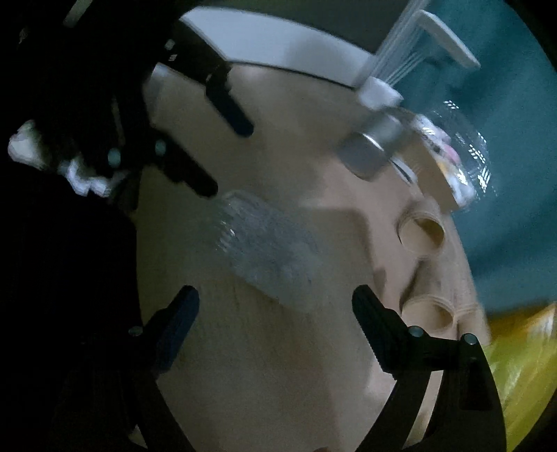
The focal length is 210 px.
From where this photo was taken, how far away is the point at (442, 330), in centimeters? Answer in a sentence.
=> In camera coordinates, the point at (442, 330) has a depth of 18.5 cm.
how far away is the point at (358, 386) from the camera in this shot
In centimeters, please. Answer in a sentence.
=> The camera is separated from the point at (358, 386) by 16.9 cm.
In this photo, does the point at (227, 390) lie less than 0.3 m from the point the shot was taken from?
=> Yes.
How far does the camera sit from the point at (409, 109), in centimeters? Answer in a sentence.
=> The camera is separated from the point at (409, 109) by 41.9 cm.
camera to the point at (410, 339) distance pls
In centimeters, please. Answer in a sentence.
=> From where the picture was taken, the point at (410, 339) is about 6.5 cm away.
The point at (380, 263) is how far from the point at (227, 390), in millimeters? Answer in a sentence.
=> The actual distance between the point at (227, 390) and the point at (380, 263) is close to 222 mm.
